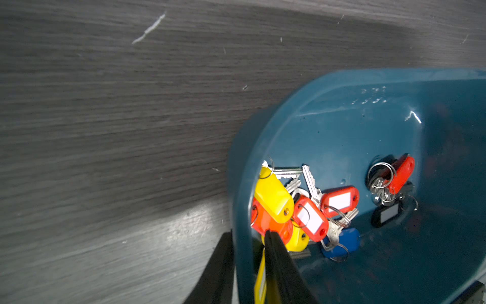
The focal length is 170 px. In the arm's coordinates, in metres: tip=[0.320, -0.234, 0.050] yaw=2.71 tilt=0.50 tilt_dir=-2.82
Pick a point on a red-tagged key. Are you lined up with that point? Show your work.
Red-tagged key: pixel (309, 217)
Spot straight below the gripper: (228, 215)
Error right in the image ≈ 0.058 m
Error up in the image ≈ -0.005 m
Image right, in the arm's axes = (cos(yaw), sin(yaw)) = (cos(2.71), sin(2.71)) = (-0.908, 0.418)
Image up, in the arm's axes = (-sin(yaw), cos(yaw)) = (-0.418, -0.908)
Move = error right · image right + error up · image up = 0.058 · (-0.908, 0.418) + (-0.005) · (-0.418, -0.908) = (-0.051, 0.029) m
Target = tip + move = (0.320, -0.234) + (-0.051, 0.029) = (0.269, -0.205) m
Length of the move = √((-0.051)² + 0.029²) = 0.059 m
Lined up (within 0.02 m)? 0.059 ≥ 0.02, so no
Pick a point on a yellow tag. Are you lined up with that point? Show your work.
Yellow tag: pixel (272, 195)
Spot straight below the gripper: (228, 215)
Error right in the image ≈ 0.023 m
Error up in the image ≈ 0.018 m
Image right, in the arm's axes = (cos(yaw), sin(yaw)) = (cos(2.71), sin(2.71)) = (-0.908, 0.418)
Image up, in the arm's axes = (-sin(yaw), cos(yaw)) = (-0.418, -0.908)
Move = error right · image right + error up · image up = 0.023 · (-0.908, 0.418) + 0.018 · (-0.418, -0.908) = (-0.028, -0.007) m
Target = tip + move = (0.320, -0.234) + (-0.028, -0.007) = (0.292, -0.241) m
Length of the move = √((-0.028)² + (-0.007)²) = 0.029 m
Lined up (within 0.02 m)? 0.029 ≥ 0.02, so no
